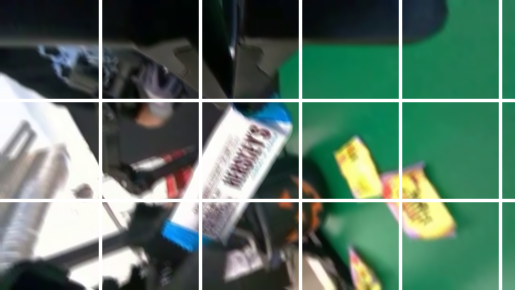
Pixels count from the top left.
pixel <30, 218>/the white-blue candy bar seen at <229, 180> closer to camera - The white-blue candy bar seen at <229, 180>.
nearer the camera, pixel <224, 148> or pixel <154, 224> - Pixel <224, 148>.
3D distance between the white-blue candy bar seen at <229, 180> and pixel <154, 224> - 3.4 inches.
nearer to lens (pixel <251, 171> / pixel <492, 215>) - Pixel <251, 171>.
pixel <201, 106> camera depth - 87.1 inches.
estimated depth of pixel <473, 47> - 7.4 inches.
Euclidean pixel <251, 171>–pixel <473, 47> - 7.7 inches.
